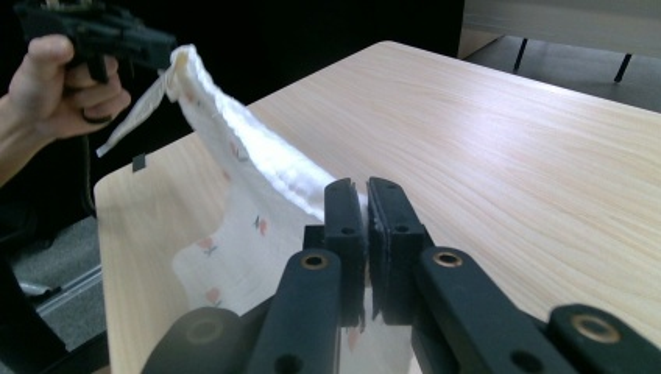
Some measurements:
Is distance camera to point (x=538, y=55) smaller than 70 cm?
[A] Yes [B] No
B
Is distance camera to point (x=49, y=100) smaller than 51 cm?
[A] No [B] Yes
B
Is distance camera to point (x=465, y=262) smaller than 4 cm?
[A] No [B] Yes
A
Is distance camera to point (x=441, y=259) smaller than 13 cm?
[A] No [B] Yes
B
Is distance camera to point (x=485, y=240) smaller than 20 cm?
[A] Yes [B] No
B
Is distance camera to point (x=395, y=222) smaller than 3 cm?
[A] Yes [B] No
B
